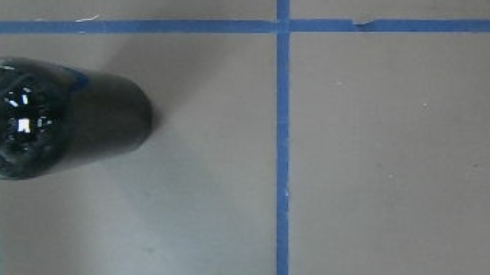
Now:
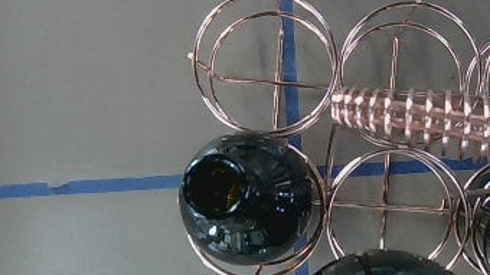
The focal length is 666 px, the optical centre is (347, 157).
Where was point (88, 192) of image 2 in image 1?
[392, 31]
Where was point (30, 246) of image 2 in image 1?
[333, 81]
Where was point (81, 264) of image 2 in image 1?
[381, 101]
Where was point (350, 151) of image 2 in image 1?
out of view
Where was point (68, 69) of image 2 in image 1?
out of view
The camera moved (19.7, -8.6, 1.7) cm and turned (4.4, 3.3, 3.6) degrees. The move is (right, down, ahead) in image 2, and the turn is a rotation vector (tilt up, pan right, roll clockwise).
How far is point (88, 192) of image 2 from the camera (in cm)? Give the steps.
Match in image 1: (392, 31)
Lens distortion: small
Corrected for the turn = (392, 31) rotated by (-4.4, -3.3, -3.6) degrees = (347, 82)
Parallax in x = 347 - 88 = 259 px
Pixels from centre = 347 - 347 = 0 px
Depth = (focal length * move right - pixels from centre * move ahead) / parallax = (666 * 19.7 - 0 * 1.7) / 259 = (13120.2 - 0) / 259 = 13120.2 / 259 = 50.7 cm
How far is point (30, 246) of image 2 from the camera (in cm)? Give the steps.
Match in image 1: (333, 81)
Lens distortion: small
Corrected for the turn = (333, 81) rotated by (-4.4, -3.3, -3.6) degrees = (292, 135)
Parallax in x = 292 - 30 = 262 px
Pixels from centre = 292 - 347 = -55 px
Depth = (focal length * move right - pixels from centre * move ahead) / parallax = (666 * 19.7 - (-55) * 1.7) / 262 = (13120.2 - (-93.5)) / 262 = 13213.7 / 262 = 50.4 cm
